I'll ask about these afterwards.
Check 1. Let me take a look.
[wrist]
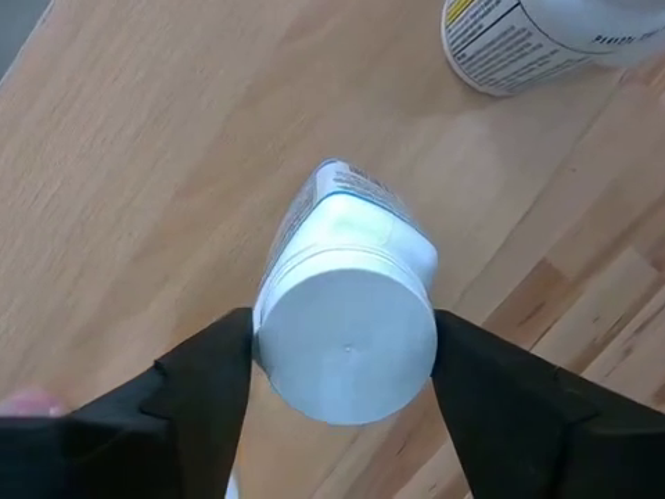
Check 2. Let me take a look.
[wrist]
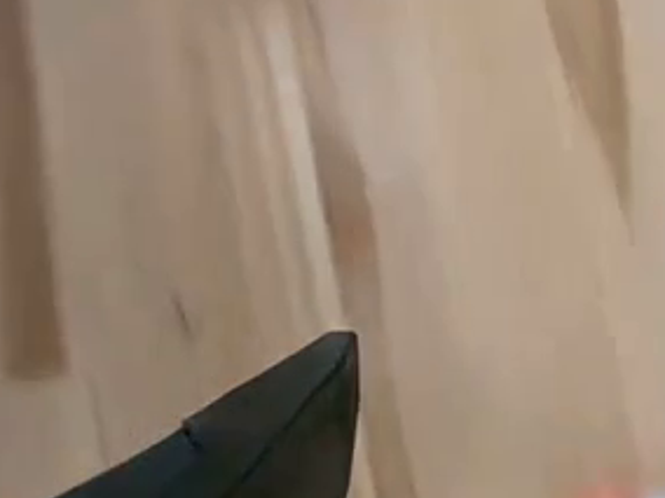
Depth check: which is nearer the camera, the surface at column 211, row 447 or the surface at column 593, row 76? The surface at column 211, row 447
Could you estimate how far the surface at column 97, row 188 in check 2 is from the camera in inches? 11.1 inches
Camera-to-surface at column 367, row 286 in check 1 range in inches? 3.5 inches
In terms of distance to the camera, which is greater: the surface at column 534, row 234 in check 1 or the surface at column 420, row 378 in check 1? The surface at column 534, row 234 in check 1
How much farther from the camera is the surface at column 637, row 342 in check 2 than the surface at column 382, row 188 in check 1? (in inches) 3.8 inches
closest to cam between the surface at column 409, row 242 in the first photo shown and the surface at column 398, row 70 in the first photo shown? The surface at column 409, row 242 in the first photo shown
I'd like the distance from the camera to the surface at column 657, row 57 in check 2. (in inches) 11.1 inches
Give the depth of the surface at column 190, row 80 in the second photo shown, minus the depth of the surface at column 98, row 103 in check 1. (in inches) 5.0 inches
